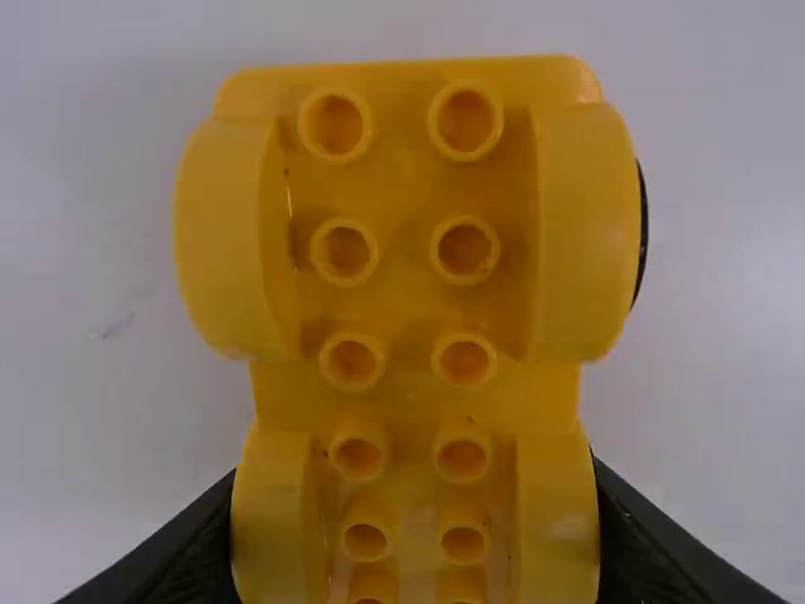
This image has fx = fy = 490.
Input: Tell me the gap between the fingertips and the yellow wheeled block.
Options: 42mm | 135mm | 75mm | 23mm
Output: 42mm
